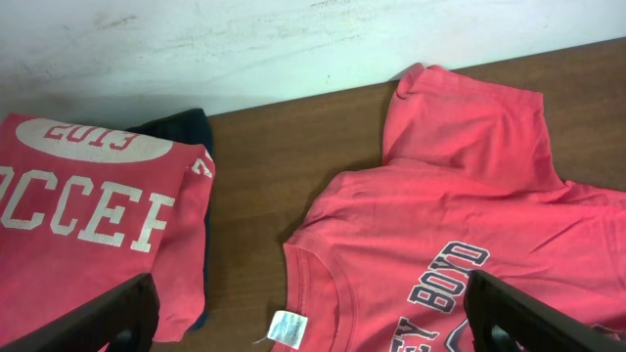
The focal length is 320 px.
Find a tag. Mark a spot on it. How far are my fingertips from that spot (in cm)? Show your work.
Where the fingertips would meet: pixel (310, 289), depth ≈ 9.5 cm
Tag: pixel (286, 328), depth ≈ 34.0 cm
Ahead = object depth - fingertip depth = 34.0 - 9.5 = 24.5 cm
Right of the fingertips ≈ -2.9 cm
Down from the fingertips ≈ 12.9 cm
Distance = √(ahead² + right² + down²) = √(24.5² + (-2.9)² + 12.9²) = 27.8 cm
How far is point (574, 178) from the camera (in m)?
0.373
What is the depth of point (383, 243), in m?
0.361
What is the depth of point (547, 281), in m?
0.337
